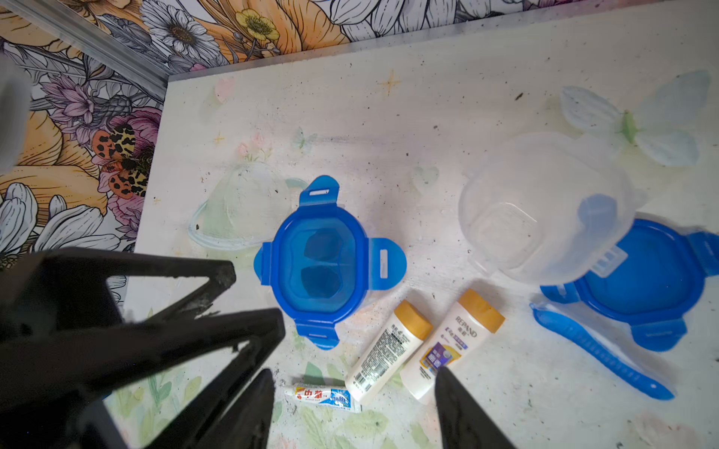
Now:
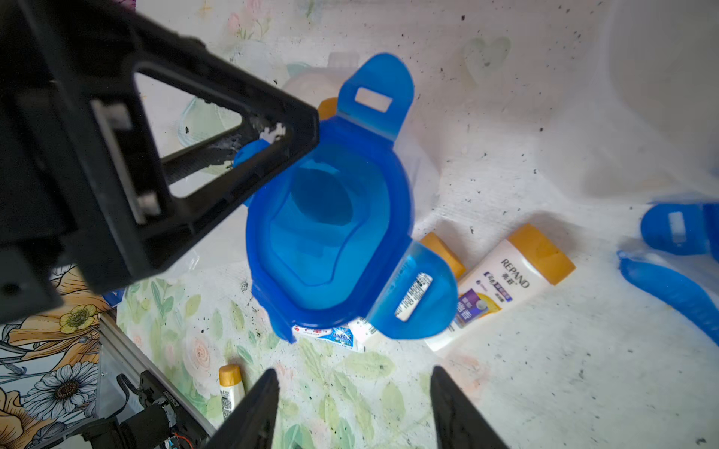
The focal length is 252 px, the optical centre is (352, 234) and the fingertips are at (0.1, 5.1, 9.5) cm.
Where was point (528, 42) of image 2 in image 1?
[449, 170]
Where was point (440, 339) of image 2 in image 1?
[421, 387]
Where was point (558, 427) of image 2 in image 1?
[527, 448]
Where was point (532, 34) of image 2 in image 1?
[450, 166]
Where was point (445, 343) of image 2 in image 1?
[425, 390]
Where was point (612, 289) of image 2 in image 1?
[533, 332]
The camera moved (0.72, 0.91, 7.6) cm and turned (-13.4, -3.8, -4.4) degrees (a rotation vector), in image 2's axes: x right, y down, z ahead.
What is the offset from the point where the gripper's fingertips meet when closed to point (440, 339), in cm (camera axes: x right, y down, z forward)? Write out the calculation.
In image 1: (421, 387)
Lens distortion: small, but non-square pixels can throw off triangulation
Depth by eye ≈ 21.3 cm
Right of the camera ≈ 7.5 cm
Down from the camera ≈ 8.3 cm
From the fingertips = (right, down, depth) − fingertips = (7.5, 8.3, 21.3) − (0.1, 5.1, 9.5) = (7.4, 3.2, 11.8) cm
If I closed now, would that point be between the fingertips? no
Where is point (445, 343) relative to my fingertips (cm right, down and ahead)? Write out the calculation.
In image 1: (425, 390)
Lens distortion: small, but non-square pixels can throw off triangulation
Depth by eye ≈ 21.3 cm
Right of the camera ≈ 7.8 cm
Down from the camera ≈ 8.6 cm
From the fingertips = (right, down, depth) − fingertips = (7.8, 8.6, 21.3) − (0.1, 5.1, 9.5) = (7.7, 3.5, 11.8) cm
If I closed now, would that point be between the fingertips? no
